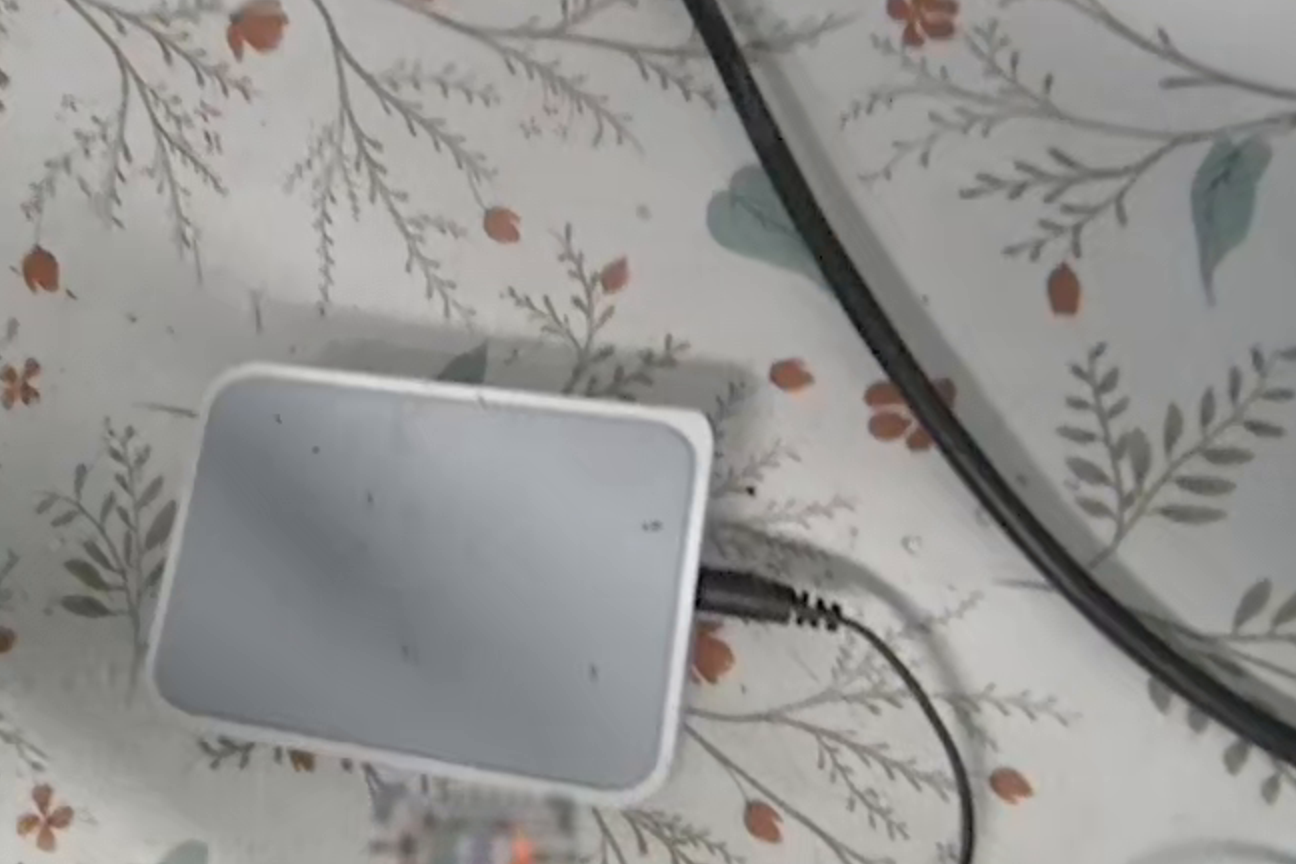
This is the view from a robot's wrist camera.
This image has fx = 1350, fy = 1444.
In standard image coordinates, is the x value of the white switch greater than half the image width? no
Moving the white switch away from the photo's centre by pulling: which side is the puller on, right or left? left
